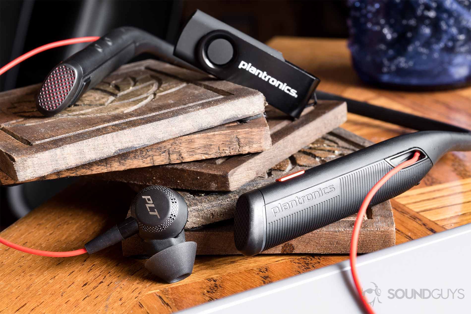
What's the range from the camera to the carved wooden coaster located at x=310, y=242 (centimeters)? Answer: I'd say 21 centimeters.
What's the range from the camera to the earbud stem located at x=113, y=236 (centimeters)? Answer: I'd say 21 centimeters.
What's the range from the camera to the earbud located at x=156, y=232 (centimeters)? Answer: I'd say 20 centimeters.
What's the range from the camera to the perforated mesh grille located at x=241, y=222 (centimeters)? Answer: I'd say 20 centimeters.
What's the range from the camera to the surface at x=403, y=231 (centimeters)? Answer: I'd say 23 centimeters.
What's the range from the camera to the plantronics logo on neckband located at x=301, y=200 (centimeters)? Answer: I'd say 20 centimeters.
